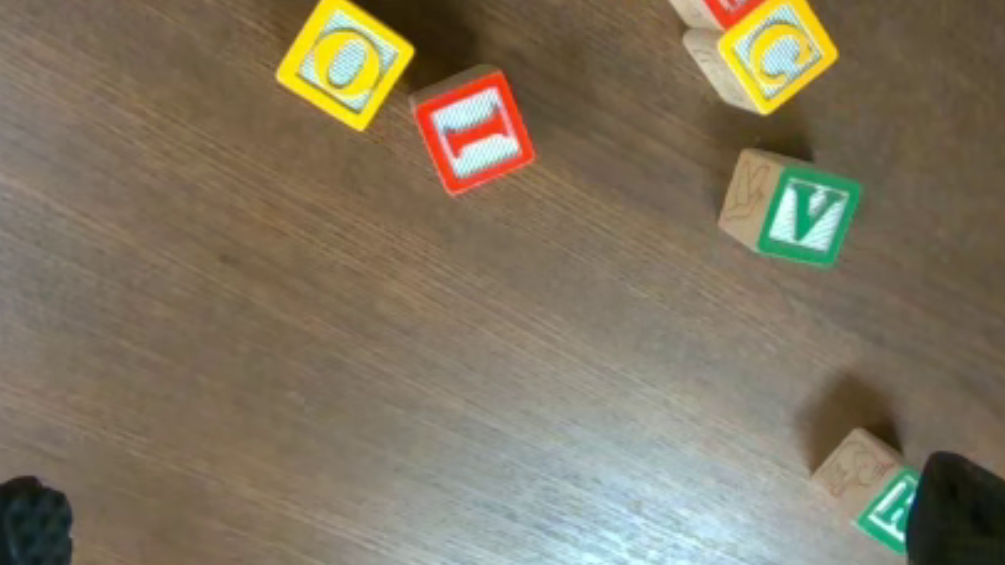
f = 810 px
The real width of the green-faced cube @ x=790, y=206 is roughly 4.0 centimetres.
